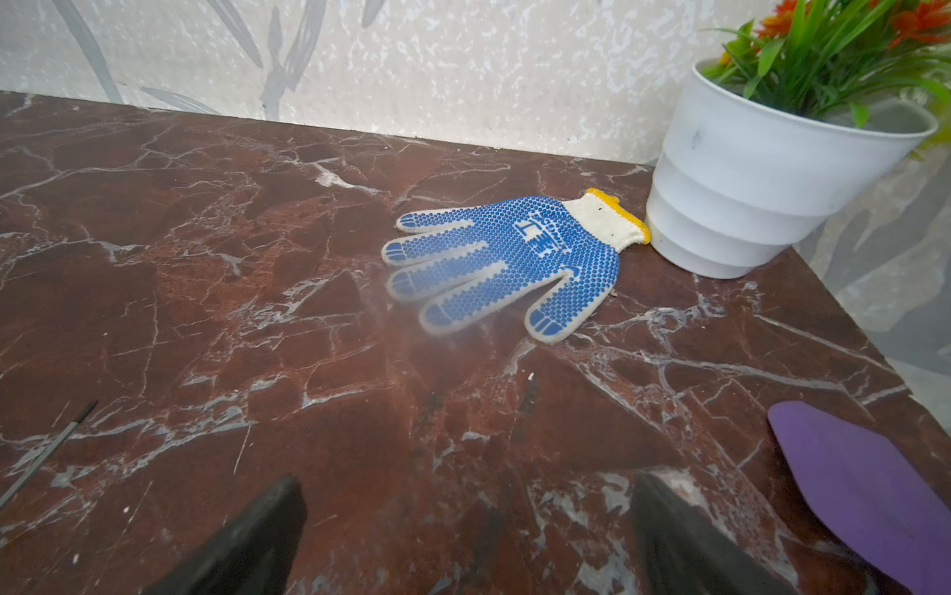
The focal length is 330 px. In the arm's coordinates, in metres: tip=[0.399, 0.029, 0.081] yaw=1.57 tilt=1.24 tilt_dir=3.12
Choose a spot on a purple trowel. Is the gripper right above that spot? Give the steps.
Purple trowel: pixel (823, 453)
Where the gripper would land: (458, 545)
Offset right in the image ~ 0.183 m
Offset up in the image ~ 0.037 m
Image right, in the arm's axes = (cos(yaw), sin(yaw)) = (cos(1.57), sin(1.57)) = (0.001, 1.000)
Image up, in the arm's axes = (-sin(yaw), cos(yaw)) = (-1.000, 0.001)
Move = offset right * image right + offset up * image up = 0.183 * (0.001, 1.000) + 0.037 * (-1.000, 0.001) = (-0.037, 0.183) m
New position = tip + move = (0.399, 0.029) + (-0.037, 0.183) = (0.362, 0.212) m
Distance to move = sqrt((-0.037)**2 + 0.183**2) = 0.187 m
Lined up (within 0.02 m)? 0.187 >= 0.02, so no
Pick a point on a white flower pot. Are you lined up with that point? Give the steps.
White flower pot: pixel (758, 170)
Where the gripper would land: (458, 545)
Offset right in the image ~ 0.172 m
Offset up in the image ~ 0.162 m
Image right, in the arm's axes = (cos(yaw), sin(yaw)) = (cos(1.57), sin(1.57)) = (0.001, 1.000)
Image up, in the arm's axes = (-sin(yaw), cos(yaw)) = (-1.000, 0.001)
Move = offset right * image right + offset up * image up = 0.172 * (0.001, 1.000) + 0.162 * (-1.000, 0.001) = (-0.162, 0.172) m
New position = tip + move = (0.399, 0.029) + (-0.162, 0.172) = (0.237, 0.201) m
Distance to move = sqrt((-0.162)**2 + 0.172**2) = 0.236 m
Lined up (within 0.02 m)? 0.236 >= 0.02, so no
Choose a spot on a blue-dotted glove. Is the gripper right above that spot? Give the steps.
Blue-dotted glove: pixel (487, 253)
Where the gripper would land: (458, 545)
Offset right in the image ~ 0.018 m
Offset up in the image ~ 0.179 m
Image right, in the arm's axes = (cos(yaw), sin(yaw)) = (cos(1.57), sin(1.57)) = (0.001, 1.000)
Image up, in the arm's axes = (-sin(yaw), cos(yaw)) = (-1.000, 0.001)
Move = offset right * image right + offset up * image up = 0.018 * (0.001, 1.000) + 0.179 * (-1.000, 0.001) = (-0.179, 0.018) m
New position = tip + move = (0.399, 0.029) + (-0.179, 0.018) = (0.220, 0.047) m
Distance to move = sqrt((-0.179)**2 + 0.018**2) = 0.180 m
Lined up (within 0.02 m)? 0.180 >= 0.02, so no
